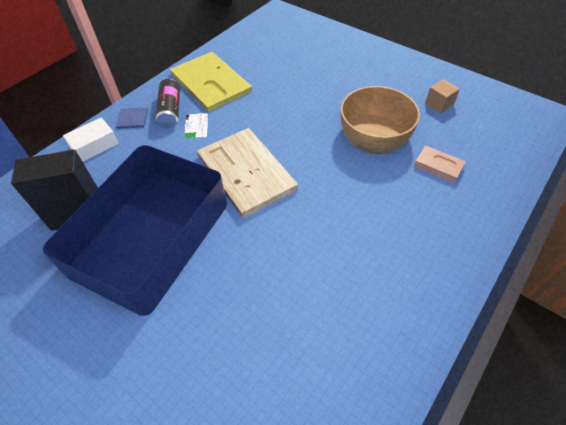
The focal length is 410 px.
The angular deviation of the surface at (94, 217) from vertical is 0 deg.
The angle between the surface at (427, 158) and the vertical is 90 deg.
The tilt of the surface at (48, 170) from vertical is 90 deg.
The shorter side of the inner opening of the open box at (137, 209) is 200 mm.
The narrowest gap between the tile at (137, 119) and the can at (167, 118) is 35 mm.
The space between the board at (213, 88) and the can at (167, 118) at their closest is 21 mm.
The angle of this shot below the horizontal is 54 deg.
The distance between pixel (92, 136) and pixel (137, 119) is 127 mm.
